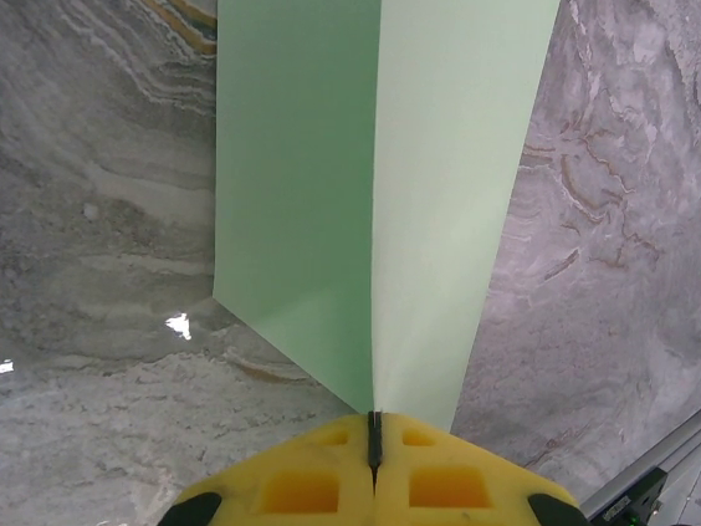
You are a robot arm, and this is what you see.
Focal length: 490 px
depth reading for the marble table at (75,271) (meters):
0.092
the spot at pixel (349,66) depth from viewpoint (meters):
0.071
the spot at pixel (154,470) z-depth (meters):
0.117
